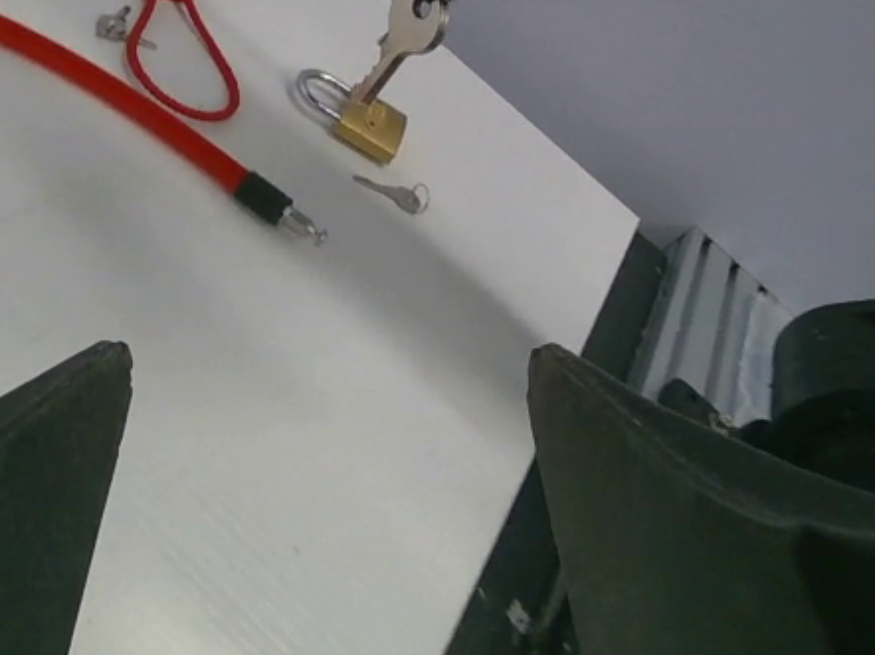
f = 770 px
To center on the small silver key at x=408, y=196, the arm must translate right.
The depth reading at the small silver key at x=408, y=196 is 45 cm.
